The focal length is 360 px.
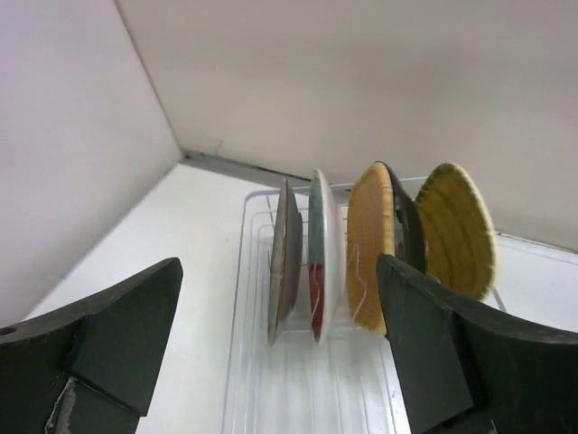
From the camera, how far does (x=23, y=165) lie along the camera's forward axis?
537 millimetres

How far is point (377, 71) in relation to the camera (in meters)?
0.504

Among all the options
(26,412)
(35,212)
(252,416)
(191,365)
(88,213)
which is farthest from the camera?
(88,213)

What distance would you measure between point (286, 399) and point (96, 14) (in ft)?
2.155

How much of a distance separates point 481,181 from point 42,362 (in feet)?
2.006

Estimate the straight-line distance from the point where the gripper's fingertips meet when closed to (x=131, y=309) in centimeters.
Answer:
6.2

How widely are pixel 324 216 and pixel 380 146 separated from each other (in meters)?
0.287

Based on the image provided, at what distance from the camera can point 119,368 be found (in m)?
0.096

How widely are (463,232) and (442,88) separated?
0.736ft

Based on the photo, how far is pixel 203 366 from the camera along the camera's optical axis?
1.616ft

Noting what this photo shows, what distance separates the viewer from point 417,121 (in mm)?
536

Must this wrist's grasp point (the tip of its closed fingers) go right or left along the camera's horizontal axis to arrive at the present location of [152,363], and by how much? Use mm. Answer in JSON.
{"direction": "left", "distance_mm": 41}

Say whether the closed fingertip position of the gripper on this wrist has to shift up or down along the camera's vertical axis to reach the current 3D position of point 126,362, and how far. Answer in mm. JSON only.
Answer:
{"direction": "down", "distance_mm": 21}

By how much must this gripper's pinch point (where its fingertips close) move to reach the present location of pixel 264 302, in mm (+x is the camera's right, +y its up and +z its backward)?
(-36, -109, -405)

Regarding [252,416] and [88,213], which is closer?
[252,416]

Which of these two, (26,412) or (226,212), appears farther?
(226,212)

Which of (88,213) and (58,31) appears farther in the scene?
(88,213)

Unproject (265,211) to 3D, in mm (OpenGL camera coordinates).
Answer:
(-50, 16, -690)

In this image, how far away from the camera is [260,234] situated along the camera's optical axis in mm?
649

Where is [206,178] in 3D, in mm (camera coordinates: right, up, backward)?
(-184, 89, -776)

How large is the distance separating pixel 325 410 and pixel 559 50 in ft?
1.660

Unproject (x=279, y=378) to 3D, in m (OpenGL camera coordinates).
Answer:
(-0.015, -0.210, -0.472)

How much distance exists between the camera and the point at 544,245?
57.3cm

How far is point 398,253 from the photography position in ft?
1.136

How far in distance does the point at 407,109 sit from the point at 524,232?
28.9 cm

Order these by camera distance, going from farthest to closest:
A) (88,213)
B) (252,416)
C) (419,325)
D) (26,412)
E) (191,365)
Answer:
(88,213) > (191,365) > (252,416) > (419,325) > (26,412)

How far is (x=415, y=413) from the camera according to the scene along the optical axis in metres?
0.106
